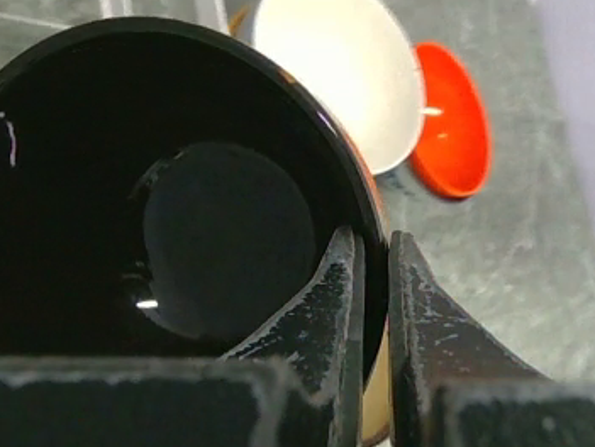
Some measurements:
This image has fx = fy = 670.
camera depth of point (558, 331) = 64.8 cm
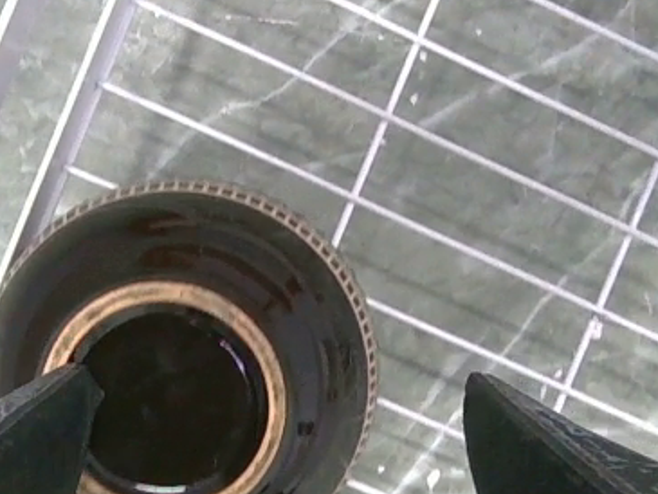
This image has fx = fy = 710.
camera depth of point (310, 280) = 17.5 cm
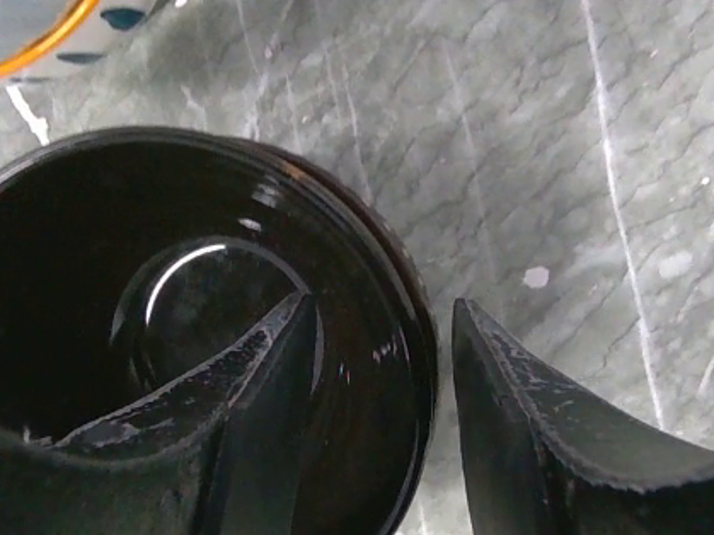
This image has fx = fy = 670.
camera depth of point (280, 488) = 11.3 cm
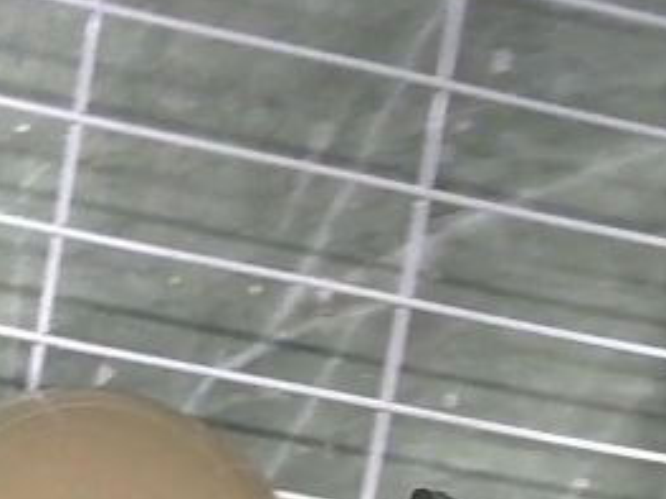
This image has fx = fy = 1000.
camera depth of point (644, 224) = 31.0 cm
